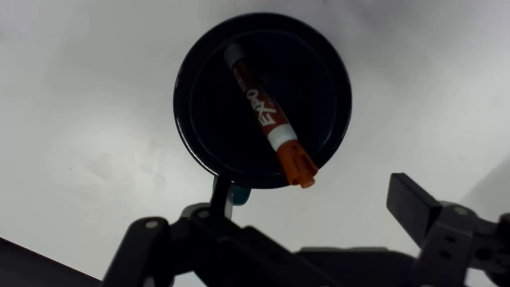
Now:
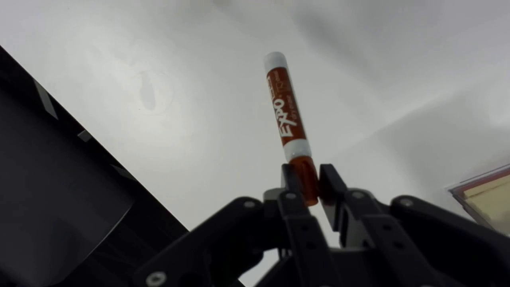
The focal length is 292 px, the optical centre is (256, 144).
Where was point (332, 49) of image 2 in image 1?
[381, 159]
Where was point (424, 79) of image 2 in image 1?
[483, 151]
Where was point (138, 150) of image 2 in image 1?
out of view
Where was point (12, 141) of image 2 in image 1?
out of view
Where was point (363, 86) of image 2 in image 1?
[423, 178]
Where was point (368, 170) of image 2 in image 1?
hidden
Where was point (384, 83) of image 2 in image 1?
[443, 168]
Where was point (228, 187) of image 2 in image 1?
out of view
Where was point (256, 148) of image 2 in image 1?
hidden
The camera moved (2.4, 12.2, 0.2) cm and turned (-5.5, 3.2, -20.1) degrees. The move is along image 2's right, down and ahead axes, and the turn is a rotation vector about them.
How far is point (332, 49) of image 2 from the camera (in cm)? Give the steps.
In image 1: (381, 159)
Lens distortion: small
Corrected for the turn = (381, 159) rotated by (5.5, -3.2, 20.1) degrees = (354, 170)
Disparity in y = 170 - 49 = 121 px
Pixels from centre = 170 - 144 = 26 px
Depth = (focal length × move down - pixels from centre × move ahead) / disparity = (292 × 12.2 - 26 × 0.2) / 121 = (3562.4 - 5.2) / 121 = 3557.2 / 121 = 29.4 cm
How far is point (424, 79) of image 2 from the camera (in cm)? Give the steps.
In image 1: (483, 151)
Lens distortion: small
Corrected for the turn = (483, 151) rotated by (5.5, -3.2, 20.1) degrees = (446, 195)
Disparity in y = 195 - 79 = 116 px
Pixels from centre = 195 - 144 = 51 px
Depth = (focal length × move down - pixels from centre × move ahead) / disparity = (292 × 12.2 - 51 × 0.2) / 116 = (3562.4 - 10.2) / 116 = 3552.2 / 116 = 30.6 cm
